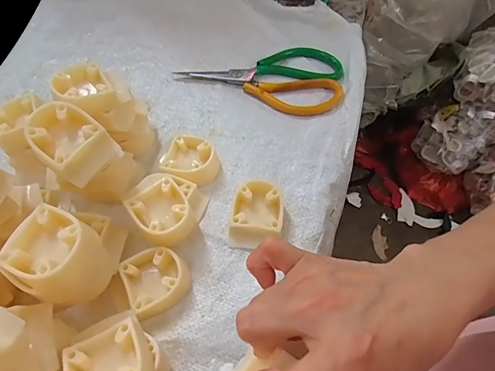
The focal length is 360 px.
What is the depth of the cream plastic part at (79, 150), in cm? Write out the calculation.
Edges: (39, 106), (96, 173)
Physical span: about 6.8 cm
Span in the image = sqrt((96 - 39)^2 + (173 - 106)^2) = 88 px
Distance from the camera = focal length * physical span / span in the image = 360 * 6.8 / 88 = 27.8 cm
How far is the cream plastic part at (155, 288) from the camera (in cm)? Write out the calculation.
Edges: (127, 296), (188, 268)
Physical span: about 5.4 cm
Span in the image = sqrt((188 - 127)^2 + (296 - 268)^2) = 67 px
Distance from the camera = focal length * physical span / span in the image = 360 * 5.4 / 67 = 29.0 cm
